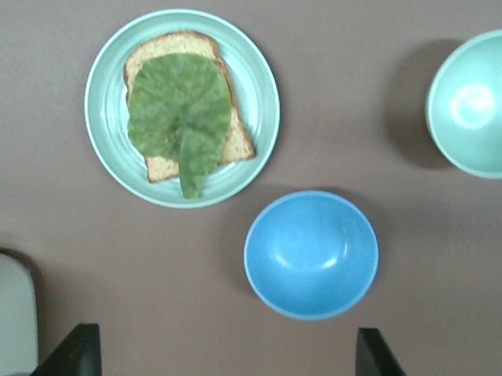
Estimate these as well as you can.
Question: How much do the fingers need to go left or right to get in line with the blue bowl located at <311, 244>?
Answer: right by 7.1 cm

Question: In order to align with the green bowl located at <501, 98>, should the arm translate left or right?
Answer: right

Question: vertical offset, wrist-cam image, gripper line to the green bowl located at <501, 98>
Answer: up by 12.7 cm

